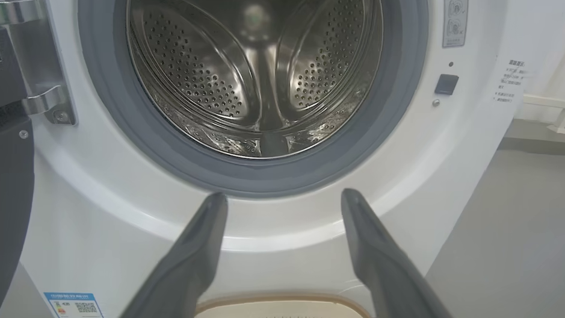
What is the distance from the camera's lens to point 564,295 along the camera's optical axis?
0.66 m

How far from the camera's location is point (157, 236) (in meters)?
0.38

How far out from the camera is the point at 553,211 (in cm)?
95.6

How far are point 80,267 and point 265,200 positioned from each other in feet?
0.86

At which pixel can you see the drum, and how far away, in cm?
[256,55], 62.4 cm

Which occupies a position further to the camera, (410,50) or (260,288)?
(260,288)

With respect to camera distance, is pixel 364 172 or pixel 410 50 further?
pixel 364 172

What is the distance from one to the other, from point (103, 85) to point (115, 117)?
3.5 cm

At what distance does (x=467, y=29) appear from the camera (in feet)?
0.98

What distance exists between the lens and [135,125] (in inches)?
12.55

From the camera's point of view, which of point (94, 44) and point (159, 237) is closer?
point (94, 44)

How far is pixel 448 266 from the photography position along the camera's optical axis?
2.336 ft

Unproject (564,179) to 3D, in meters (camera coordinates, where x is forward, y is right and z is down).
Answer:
(1.157, 1.187, 0.084)

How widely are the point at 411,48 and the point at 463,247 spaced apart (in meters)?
0.69

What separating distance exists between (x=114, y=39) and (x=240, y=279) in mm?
344

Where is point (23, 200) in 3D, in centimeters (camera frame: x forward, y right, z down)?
(26.1, -23.1, 3.7)

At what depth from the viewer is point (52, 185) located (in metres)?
0.32

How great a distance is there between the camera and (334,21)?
600mm
